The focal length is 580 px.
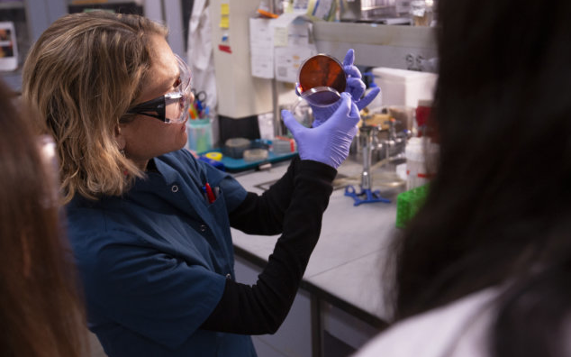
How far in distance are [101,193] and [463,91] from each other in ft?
2.91

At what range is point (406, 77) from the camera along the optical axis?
2.65 meters

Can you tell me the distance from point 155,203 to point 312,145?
372 mm

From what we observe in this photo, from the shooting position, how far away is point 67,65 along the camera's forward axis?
1.18 m

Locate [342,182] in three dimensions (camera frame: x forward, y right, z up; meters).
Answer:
(2.44, 0.24, -0.02)

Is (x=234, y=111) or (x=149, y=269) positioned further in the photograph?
(x=234, y=111)

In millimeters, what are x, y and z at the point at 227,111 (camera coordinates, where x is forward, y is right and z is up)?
(2834, -281, 325)

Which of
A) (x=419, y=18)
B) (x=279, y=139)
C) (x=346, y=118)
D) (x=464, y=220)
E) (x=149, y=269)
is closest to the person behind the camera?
(x=464, y=220)

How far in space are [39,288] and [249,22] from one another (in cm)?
222

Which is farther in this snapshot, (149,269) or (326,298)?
(326,298)

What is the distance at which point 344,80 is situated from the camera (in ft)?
5.09

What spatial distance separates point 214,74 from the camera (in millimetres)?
2886

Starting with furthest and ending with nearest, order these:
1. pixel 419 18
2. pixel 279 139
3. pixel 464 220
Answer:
pixel 279 139
pixel 419 18
pixel 464 220

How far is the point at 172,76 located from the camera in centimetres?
134

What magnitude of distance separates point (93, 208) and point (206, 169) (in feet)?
1.37

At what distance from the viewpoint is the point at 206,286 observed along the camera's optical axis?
119 centimetres

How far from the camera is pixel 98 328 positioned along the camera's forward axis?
49.0 inches

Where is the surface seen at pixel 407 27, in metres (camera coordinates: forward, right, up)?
(1.89, 0.40, 0.49)

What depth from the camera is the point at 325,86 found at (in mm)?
1540

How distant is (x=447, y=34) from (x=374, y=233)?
1487 millimetres

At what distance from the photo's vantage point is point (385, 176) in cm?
247

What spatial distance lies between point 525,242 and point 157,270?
0.85m

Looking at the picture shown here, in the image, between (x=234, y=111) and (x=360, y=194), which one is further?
(x=234, y=111)
